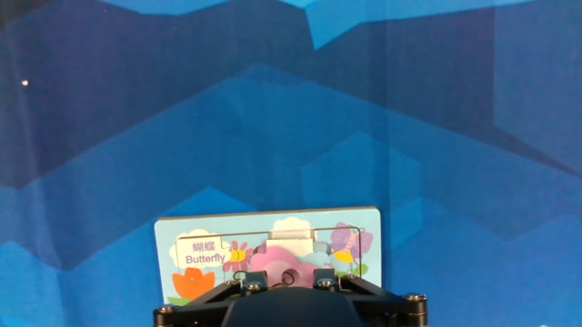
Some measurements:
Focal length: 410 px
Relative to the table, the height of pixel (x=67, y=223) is 0.0 centimeters.
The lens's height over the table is 25.8 centimeters.
